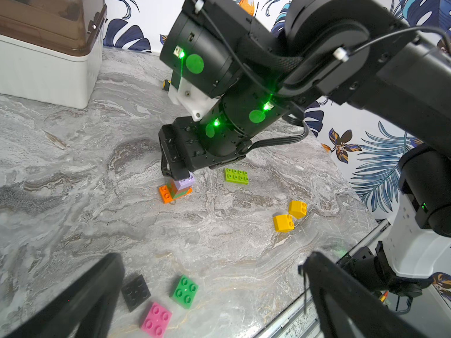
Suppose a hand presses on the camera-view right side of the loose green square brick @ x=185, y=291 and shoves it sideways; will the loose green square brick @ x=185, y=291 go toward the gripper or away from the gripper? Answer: away from the gripper
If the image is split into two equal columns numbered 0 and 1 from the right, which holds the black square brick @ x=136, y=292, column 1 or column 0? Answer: column 1
